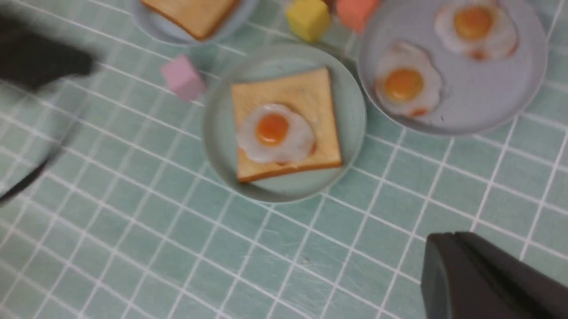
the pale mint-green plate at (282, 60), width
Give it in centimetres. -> 18.6 centimetres
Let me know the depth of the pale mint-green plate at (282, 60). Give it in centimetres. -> 48.0 centimetres
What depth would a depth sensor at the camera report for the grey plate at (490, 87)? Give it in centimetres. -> 42.1 centimetres
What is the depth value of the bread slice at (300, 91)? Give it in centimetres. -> 45.0 centimetres
